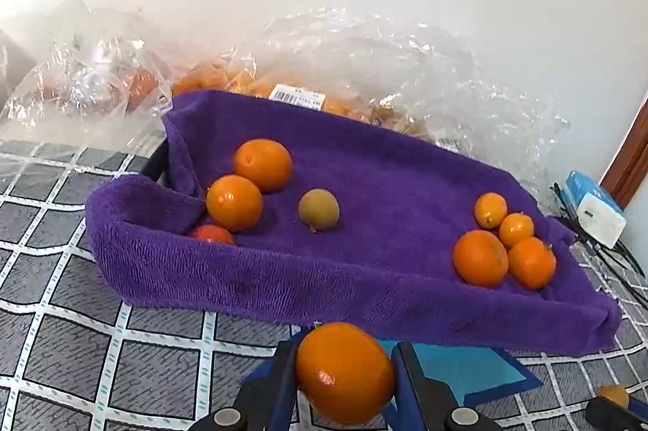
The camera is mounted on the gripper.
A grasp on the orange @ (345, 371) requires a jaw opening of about 29 millimeters.
